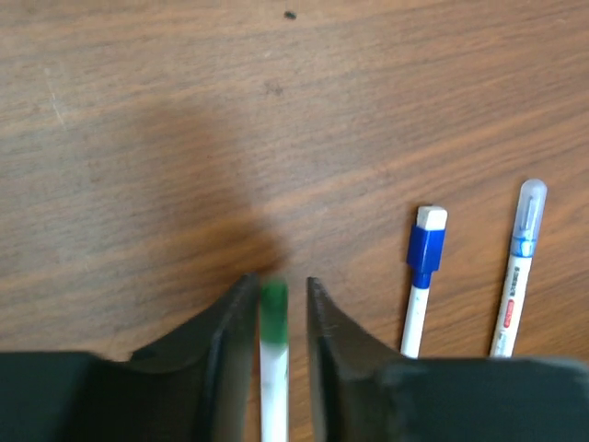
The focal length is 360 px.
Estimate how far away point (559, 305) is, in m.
0.237
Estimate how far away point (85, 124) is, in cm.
13.2
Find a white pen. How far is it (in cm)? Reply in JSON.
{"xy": [532, 193], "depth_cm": 19.4}
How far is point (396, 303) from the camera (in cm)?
19.7
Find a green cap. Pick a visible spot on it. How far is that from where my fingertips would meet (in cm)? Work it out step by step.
Where the fingertips would meet: at (280, 283), depth ~ 14.8 cm
Green cap: at (274, 292), depth ~ 16.6 cm
Ahead = object depth - fingertip depth = 16.6 - 14.8 = 1.8 cm
Right of the fingertips ~ -0.4 cm
Down from the fingertips ~ 0.7 cm
Total distance = sqrt(ahead**2 + right**2 + down**2) = sqrt(1.8**2 + (-0.4)**2 + 0.7**2) = 2.0 cm
